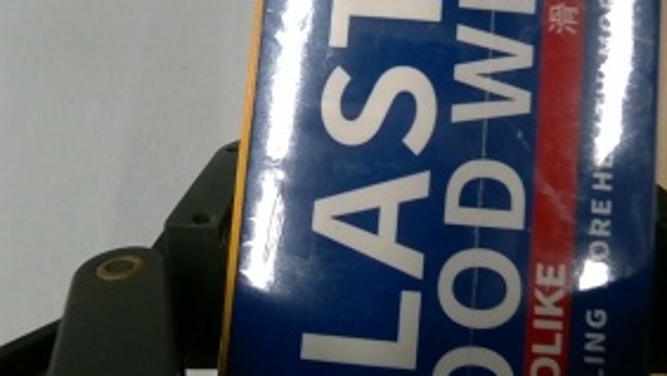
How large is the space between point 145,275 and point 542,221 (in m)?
0.05

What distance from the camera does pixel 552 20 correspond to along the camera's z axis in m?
0.07

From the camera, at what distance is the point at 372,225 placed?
67 millimetres

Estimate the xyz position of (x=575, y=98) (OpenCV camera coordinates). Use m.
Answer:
(0.031, -0.012, 0.065)

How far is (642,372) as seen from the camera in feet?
0.20

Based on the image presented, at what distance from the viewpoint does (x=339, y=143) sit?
0.226ft

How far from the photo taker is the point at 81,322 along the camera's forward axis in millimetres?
62

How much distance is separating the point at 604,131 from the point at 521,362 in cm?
3.1

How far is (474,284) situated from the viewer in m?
0.07

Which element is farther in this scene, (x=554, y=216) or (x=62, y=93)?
(x=62, y=93)

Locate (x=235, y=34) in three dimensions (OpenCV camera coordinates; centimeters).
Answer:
(-3.2, -5.0, 16.6)

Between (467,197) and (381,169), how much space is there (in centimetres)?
1.2

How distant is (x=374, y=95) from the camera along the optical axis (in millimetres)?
69

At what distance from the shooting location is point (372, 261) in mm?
67

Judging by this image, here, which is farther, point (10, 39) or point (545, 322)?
point (10, 39)

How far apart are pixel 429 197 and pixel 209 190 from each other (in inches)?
1.50

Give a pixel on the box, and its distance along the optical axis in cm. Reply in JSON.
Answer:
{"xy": [448, 176], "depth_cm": 6.7}

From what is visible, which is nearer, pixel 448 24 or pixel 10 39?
pixel 448 24
